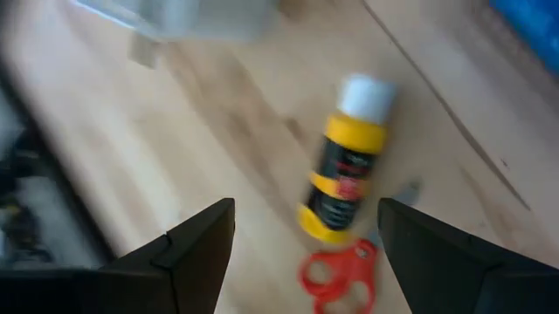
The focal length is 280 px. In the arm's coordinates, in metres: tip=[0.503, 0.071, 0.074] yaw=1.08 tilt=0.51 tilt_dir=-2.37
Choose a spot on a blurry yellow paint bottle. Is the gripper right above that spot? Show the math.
Blurry yellow paint bottle: pixel (343, 159)
Going straight down, the gripper lands at: (345, 177)
Gap right in the picture ≈ -0.001 m
Gap up in the picture ≈ 0.010 m
Picture right, in the arm's axes = (cos(yaw), sin(yaw)) = (cos(1.08), sin(1.08)) = (0.471, 0.882)
Picture up, in the arm's axes = (-sin(yaw), cos(yaw)) = (-0.882, 0.471)
Move = gap right × picture right + gap up × picture up = -0.001 × (0.471, 0.882) + 0.010 × (-0.882, 0.471) = (-0.009, 0.004) m
New position = tip + move = (0.503, 0.071) + (-0.009, 0.004) = (0.494, 0.075) m
Length of the move = √((-0.009)² + 0.004²) = 0.010 m
Lined up (within 0.02 m)? 0.010 < 0.02, so yes
